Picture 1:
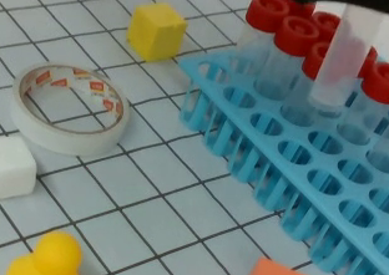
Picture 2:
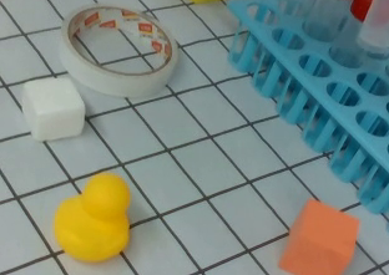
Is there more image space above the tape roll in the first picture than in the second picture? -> yes
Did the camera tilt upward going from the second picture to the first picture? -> yes
